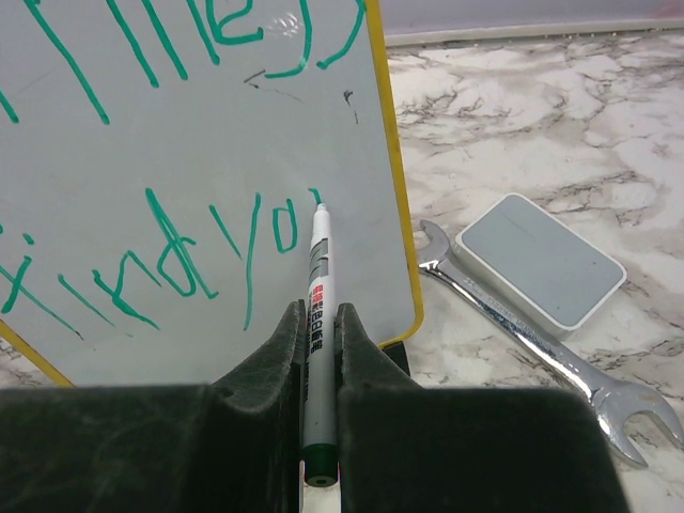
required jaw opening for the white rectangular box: 10.1 cm
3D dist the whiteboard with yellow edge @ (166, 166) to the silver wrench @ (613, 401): 28.9 cm
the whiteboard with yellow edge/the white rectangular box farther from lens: The white rectangular box
